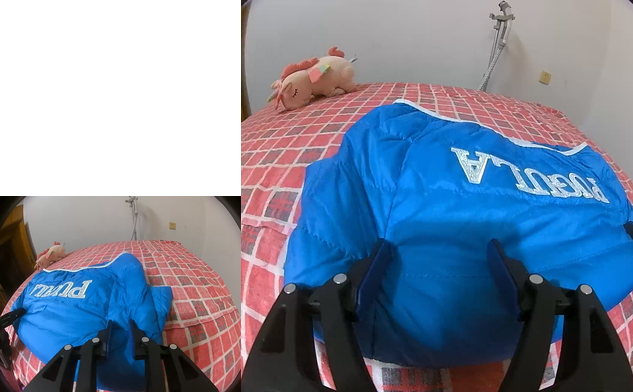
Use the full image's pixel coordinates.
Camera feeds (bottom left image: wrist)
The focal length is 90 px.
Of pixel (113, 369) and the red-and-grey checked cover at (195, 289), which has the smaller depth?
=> Pixel (113, 369) sits closer.
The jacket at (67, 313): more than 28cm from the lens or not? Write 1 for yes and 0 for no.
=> 0
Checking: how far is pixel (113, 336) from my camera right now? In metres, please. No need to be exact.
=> It's about 0.11m away.
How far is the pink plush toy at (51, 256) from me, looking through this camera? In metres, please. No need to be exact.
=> Maybe 0.54m.
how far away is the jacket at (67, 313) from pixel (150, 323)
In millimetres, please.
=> Somewhere around 120mm.
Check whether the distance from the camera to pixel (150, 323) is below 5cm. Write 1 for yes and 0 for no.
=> 0
